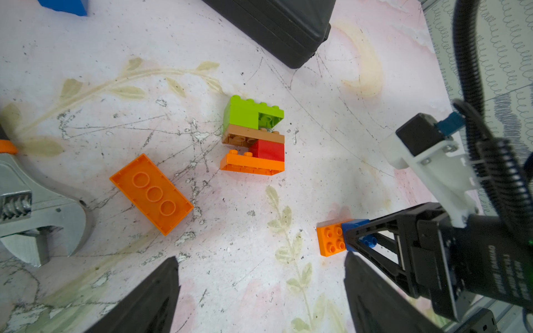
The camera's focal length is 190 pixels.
In a horizontally flipped copy of this photo, which side would the orange brick located at (151, 193) be on compared with the steel wrench located at (43, 208), left or right?
A. left B. right
=> A. left
If I pad the canvas so the orange brick located at (151, 193) ends up centred, which side needs the extra padding, left or right?
A. right B. left
=> B. left
